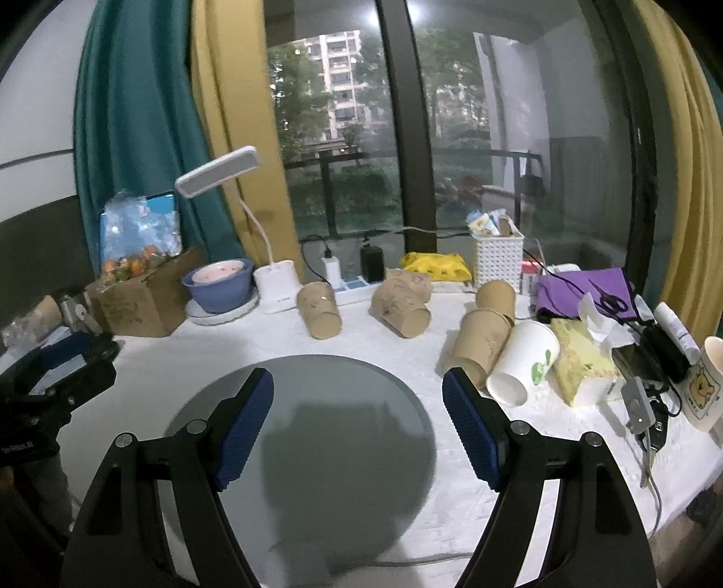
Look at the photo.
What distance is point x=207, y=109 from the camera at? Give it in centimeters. 41.0 cm
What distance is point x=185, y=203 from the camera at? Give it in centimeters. 58.1 cm
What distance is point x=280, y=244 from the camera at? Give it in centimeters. 58.7 cm
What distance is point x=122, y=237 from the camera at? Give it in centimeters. 48.5 cm
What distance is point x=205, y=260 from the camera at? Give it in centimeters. 64.9 cm
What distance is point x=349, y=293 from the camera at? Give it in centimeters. 55.8 cm
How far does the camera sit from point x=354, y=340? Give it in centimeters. 44.3 cm
